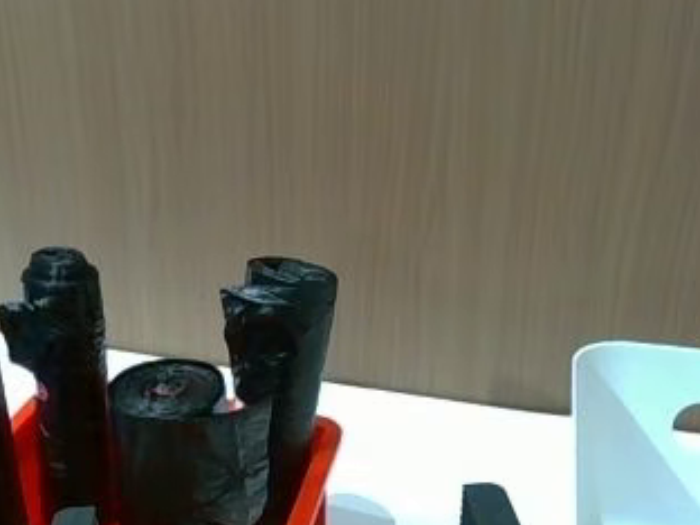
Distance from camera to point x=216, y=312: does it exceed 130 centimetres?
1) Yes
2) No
2
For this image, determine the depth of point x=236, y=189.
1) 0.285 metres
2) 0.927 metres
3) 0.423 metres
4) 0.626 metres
4
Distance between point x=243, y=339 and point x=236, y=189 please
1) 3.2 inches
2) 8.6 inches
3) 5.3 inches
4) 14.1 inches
2
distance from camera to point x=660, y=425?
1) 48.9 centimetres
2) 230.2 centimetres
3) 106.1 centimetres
1
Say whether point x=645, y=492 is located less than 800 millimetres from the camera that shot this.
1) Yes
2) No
1
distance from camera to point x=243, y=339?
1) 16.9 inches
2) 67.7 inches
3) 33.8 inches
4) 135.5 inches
1
